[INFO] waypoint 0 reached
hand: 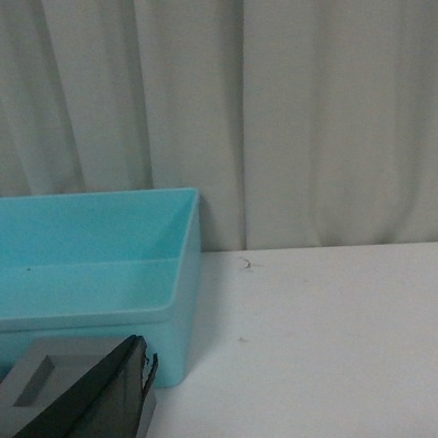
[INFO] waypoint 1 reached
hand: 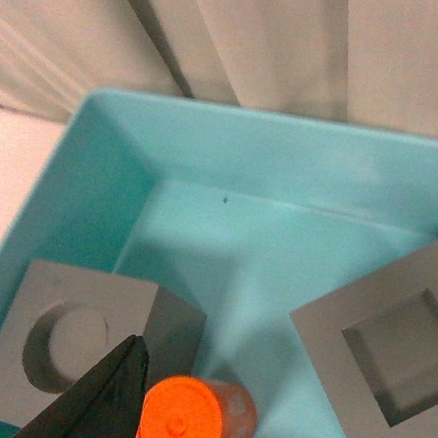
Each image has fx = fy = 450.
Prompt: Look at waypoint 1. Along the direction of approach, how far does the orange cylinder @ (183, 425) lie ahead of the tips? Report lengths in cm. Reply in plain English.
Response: Estimated 6.6 cm.

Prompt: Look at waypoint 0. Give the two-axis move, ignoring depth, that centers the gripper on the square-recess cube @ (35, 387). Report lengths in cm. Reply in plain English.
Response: Move 18.6 cm to the left and 19.2 cm down to align with the square-recess cube @ (35, 387).

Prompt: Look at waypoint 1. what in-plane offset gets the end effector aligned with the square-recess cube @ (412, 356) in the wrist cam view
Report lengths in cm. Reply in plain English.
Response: Needs 6.0 cm to the right and 9.0 cm down to point at the square-recess cube @ (412, 356).

